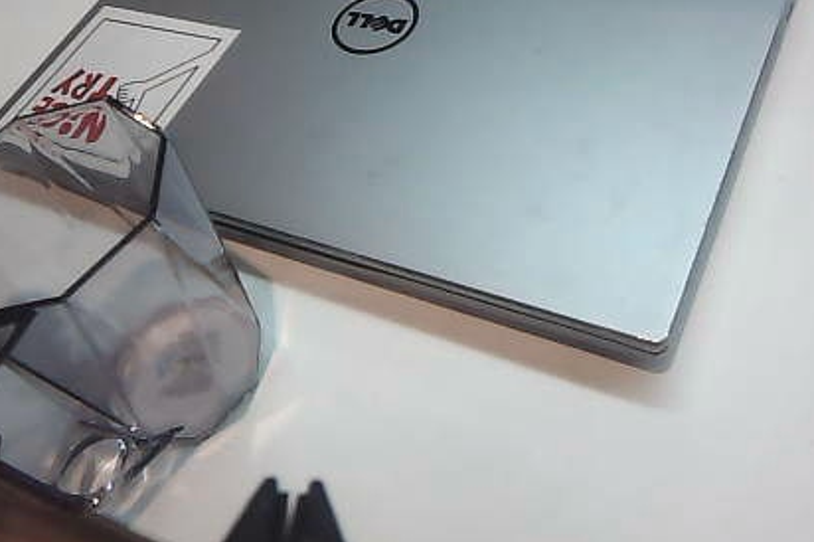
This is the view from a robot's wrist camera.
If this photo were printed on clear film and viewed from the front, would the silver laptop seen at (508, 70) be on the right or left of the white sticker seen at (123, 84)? Right.
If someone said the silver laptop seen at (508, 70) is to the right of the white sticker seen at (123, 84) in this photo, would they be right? Yes.
